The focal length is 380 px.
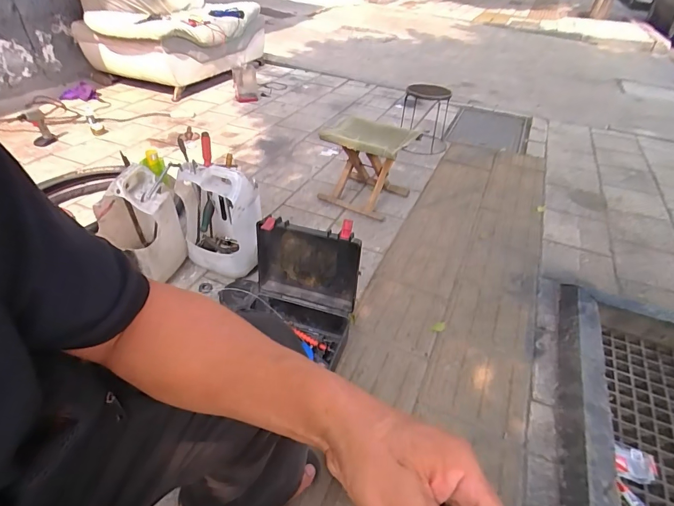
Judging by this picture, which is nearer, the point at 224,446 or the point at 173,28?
the point at 224,446

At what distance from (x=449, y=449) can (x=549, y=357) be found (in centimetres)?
93.2

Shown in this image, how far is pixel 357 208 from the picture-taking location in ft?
5.014

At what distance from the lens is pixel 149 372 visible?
317 millimetres

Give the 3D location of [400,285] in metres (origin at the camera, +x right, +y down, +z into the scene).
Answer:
(0.205, 0.104, 1.221)

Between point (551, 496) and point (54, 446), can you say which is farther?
point (551, 496)

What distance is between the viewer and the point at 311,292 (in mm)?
1045

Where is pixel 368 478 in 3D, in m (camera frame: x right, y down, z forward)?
(0.020, 0.142, 0.239)

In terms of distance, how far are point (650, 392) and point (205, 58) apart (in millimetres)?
2731

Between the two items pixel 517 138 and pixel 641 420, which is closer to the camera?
pixel 641 420

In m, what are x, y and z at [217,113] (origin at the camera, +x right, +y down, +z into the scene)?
(-0.719, -0.838, 2.287)

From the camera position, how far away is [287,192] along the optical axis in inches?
64.09

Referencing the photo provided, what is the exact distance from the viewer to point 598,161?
1.865 m

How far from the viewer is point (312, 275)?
3.363 feet

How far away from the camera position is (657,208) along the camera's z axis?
159.4 cm

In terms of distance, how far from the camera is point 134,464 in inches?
14.11

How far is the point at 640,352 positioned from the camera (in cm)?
108.6

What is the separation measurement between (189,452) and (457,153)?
1.908 m

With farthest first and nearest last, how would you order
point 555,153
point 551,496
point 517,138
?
1. point 517,138
2. point 555,153
3. point 551,496

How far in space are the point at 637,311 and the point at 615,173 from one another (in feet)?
3.204

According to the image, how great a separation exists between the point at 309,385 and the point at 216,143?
1.954 meters

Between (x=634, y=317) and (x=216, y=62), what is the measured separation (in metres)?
2.569

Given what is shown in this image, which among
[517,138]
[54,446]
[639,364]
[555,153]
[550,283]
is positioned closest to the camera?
[54,446]
